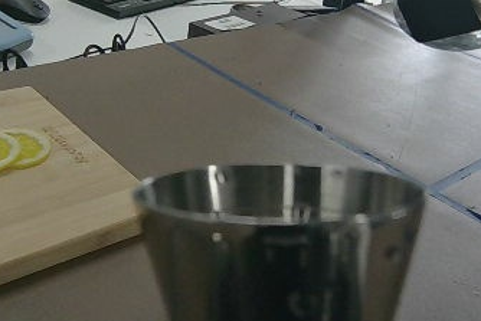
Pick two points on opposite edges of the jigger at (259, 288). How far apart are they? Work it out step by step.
Real size ~ 3.7 cm
Edges: (160, 288), (401, 288)
Apparent size = 401 - 160 = 241 px
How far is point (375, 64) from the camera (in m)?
0.905
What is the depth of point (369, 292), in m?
0.097
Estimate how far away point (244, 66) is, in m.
0.833
